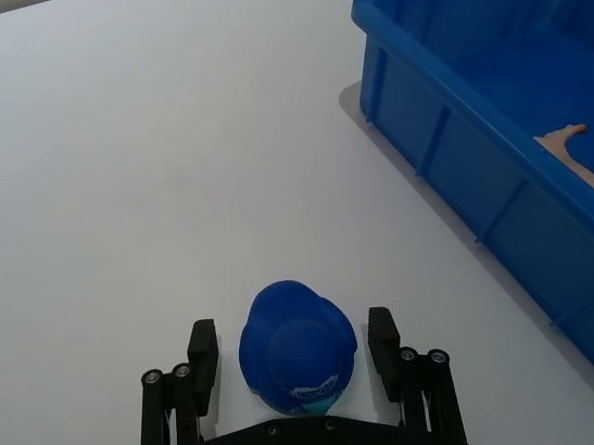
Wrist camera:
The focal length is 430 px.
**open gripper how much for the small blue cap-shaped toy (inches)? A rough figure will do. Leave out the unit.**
2

